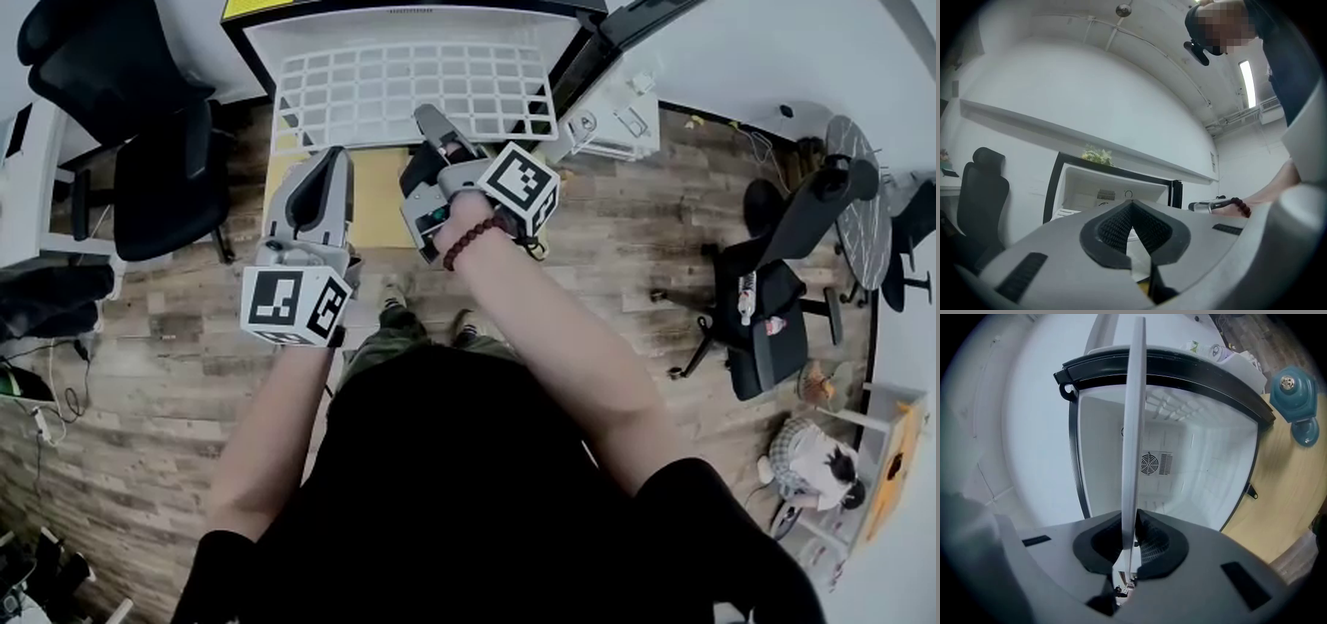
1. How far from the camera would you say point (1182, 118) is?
1398mm
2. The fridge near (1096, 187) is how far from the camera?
385mm
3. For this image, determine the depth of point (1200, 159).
1392mm
